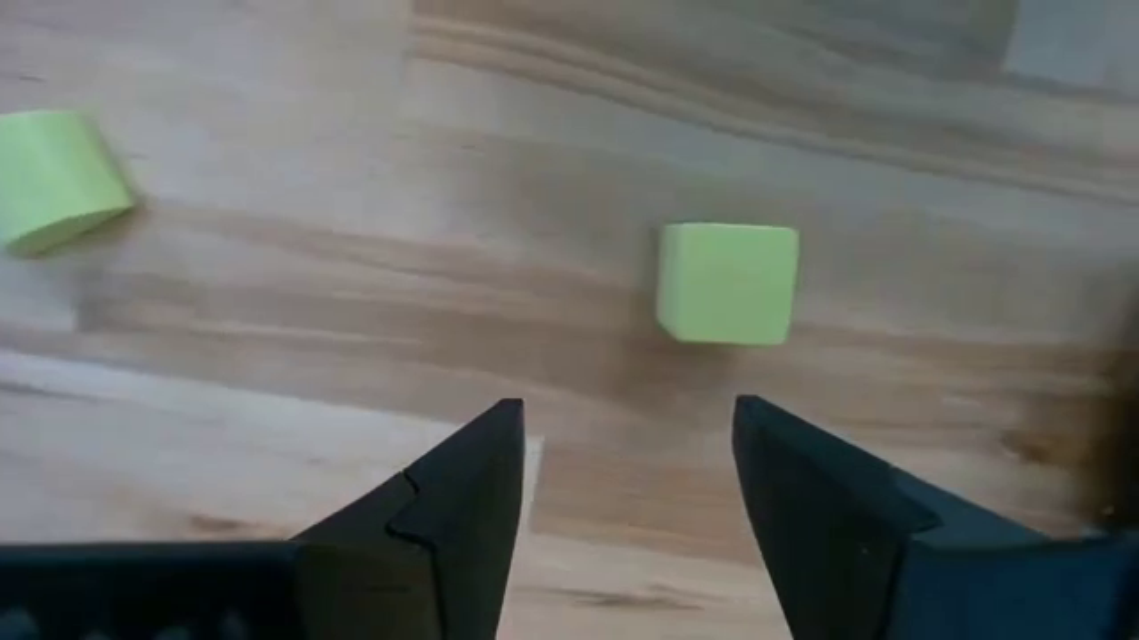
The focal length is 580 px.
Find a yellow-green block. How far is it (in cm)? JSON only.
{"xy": [730, 264], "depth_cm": 14.3}
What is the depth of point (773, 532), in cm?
8.8
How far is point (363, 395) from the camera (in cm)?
18.0
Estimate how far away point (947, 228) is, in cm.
17.5
